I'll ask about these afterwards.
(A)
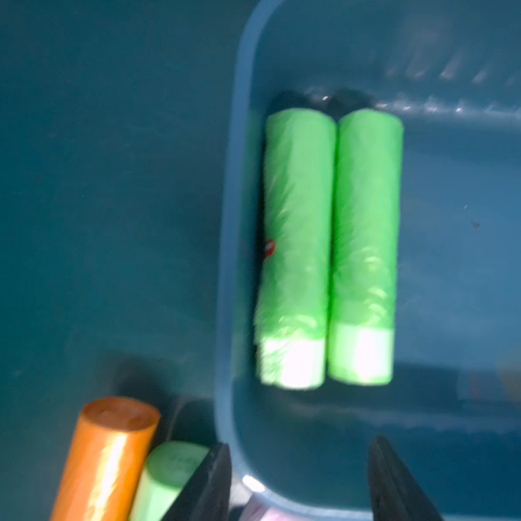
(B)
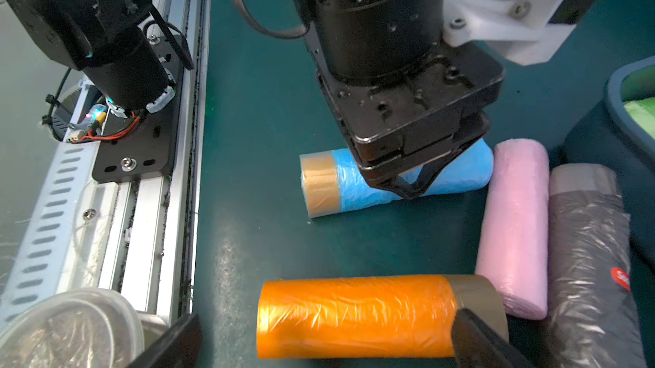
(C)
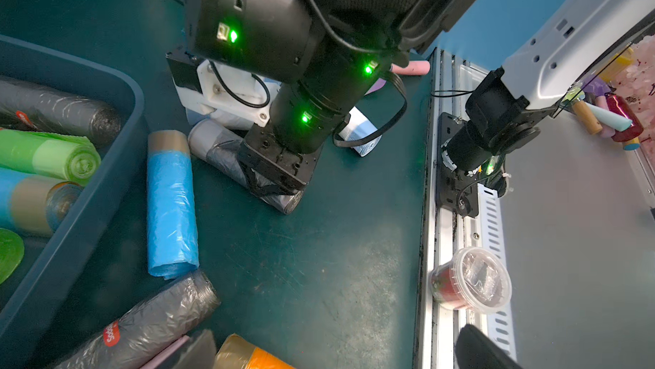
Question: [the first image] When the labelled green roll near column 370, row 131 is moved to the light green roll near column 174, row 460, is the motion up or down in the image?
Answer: down

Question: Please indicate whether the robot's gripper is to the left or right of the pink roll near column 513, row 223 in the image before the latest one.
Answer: left

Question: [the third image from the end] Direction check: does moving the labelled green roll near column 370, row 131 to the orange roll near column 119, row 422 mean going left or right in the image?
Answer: left

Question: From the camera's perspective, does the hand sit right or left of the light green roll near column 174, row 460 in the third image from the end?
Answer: right

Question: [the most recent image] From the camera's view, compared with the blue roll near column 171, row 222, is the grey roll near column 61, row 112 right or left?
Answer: left

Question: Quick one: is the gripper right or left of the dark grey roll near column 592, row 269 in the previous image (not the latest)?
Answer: left

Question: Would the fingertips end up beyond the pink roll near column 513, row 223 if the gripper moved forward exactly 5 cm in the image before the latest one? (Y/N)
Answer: N

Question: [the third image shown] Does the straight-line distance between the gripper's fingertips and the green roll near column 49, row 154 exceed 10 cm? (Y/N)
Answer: Y

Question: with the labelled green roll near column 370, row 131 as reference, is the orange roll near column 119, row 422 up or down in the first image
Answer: down

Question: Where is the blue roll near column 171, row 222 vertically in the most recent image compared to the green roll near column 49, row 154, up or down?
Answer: down

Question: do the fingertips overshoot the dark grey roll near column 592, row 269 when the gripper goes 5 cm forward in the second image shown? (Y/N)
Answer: N

